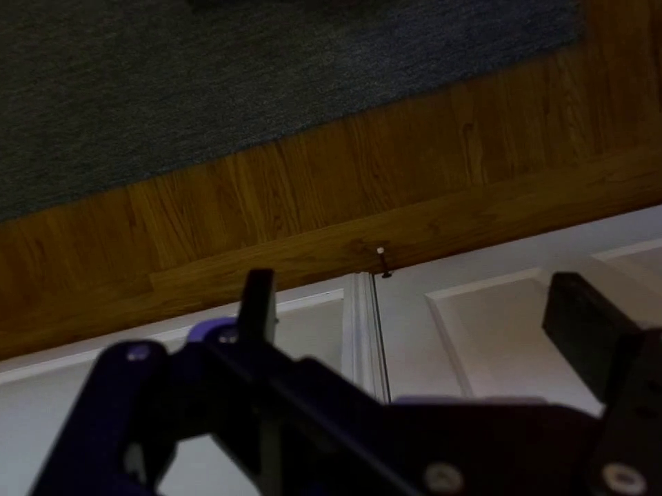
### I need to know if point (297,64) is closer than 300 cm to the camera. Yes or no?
yes

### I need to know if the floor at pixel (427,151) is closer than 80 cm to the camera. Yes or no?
no

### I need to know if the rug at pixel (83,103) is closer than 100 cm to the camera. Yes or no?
no

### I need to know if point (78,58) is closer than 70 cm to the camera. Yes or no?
no

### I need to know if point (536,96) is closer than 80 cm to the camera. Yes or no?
no

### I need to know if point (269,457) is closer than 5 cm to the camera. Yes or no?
no

